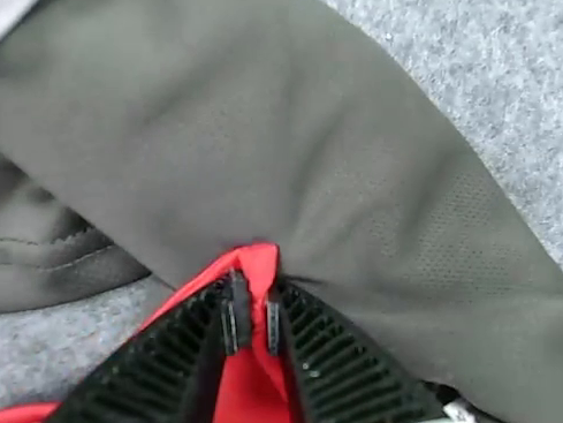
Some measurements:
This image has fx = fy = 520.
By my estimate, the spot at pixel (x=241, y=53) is 13 centimetres from the camera.
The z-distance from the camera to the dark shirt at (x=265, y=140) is 13 centimetres.
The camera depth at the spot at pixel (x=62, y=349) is 14 centimetres.
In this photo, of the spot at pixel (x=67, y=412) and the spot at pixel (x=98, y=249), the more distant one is the spot at pixel (x=98, y=249).
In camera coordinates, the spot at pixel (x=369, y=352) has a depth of 10 centimetres.
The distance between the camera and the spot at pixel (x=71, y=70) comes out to 12 centimetres.
